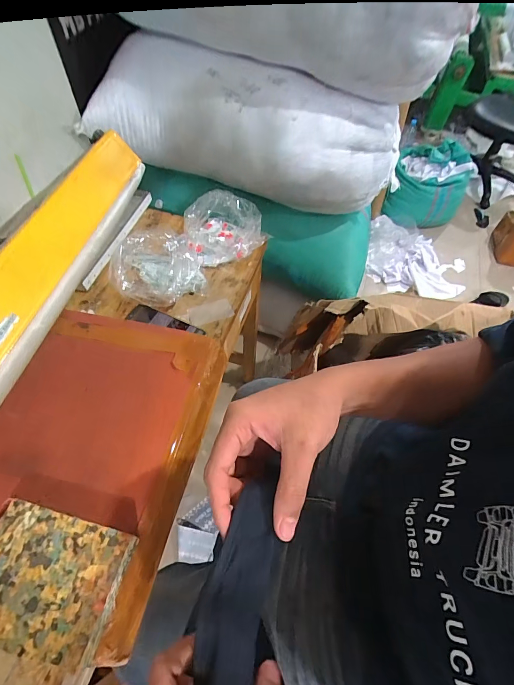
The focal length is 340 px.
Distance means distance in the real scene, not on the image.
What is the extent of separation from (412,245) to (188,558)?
66.95 inches

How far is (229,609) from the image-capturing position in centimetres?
22.8

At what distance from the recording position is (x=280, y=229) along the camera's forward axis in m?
1.116

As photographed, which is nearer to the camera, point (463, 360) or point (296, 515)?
point (296, 515)

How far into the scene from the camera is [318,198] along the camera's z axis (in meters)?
0.967

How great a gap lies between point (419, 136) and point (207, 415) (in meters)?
2.608

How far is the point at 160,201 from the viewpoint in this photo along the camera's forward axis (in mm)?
1161

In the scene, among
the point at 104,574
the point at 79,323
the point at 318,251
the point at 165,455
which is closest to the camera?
the point at 104,574

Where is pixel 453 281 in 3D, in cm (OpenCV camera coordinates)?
(101.6, -31.7, 176.2)

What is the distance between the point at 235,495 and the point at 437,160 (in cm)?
201.3

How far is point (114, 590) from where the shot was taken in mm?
325

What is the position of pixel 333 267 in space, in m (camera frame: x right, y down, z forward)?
(0.265, -0.259, 1.175)

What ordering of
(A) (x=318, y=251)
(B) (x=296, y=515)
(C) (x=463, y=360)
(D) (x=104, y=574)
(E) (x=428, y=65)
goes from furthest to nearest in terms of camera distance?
(A) (x=318, y=251)
(E) (x=428, y=65)
(C) (x=463, y=360)
(D) (x=104, y=574)
(B) (x=296, y=515)

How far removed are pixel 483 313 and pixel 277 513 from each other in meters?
1.080

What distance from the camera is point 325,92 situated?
819mm

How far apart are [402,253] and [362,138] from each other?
107.4 cm

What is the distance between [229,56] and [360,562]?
1.104 metres

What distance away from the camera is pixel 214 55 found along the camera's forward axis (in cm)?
89.5

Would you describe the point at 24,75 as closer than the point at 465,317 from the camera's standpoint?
Yes

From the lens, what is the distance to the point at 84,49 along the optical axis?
929mm

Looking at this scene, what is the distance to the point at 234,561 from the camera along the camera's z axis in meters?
0.242

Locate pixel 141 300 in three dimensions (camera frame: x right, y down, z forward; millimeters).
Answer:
(-233, -85, 689)

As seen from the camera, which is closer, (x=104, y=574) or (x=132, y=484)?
(x=104, y=574)
